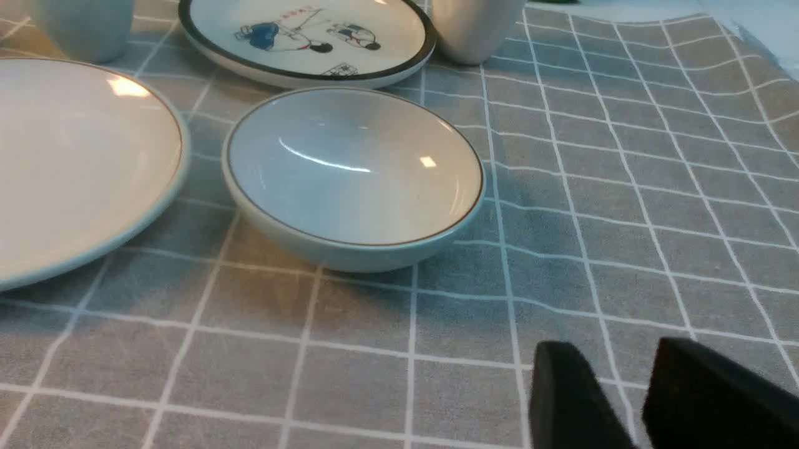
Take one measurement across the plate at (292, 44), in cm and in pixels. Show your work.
Physical size ≈ 17.6 cm
Edges: (193, 44), (434, 44)
Size in pixels = 434 - 193 = 241 px
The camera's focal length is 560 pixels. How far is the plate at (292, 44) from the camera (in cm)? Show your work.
Depth = focal length × physical size / size in pixels = 560 × 17.6 / 241 = 40.9 cm
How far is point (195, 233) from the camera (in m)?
0.287
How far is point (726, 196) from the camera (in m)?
0.397
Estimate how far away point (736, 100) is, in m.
0.504
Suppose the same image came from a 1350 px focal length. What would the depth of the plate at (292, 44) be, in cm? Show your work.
Depth = focal length × physical size / size in pixels = 1350 × 17.6 / 241 = 98.6 cm
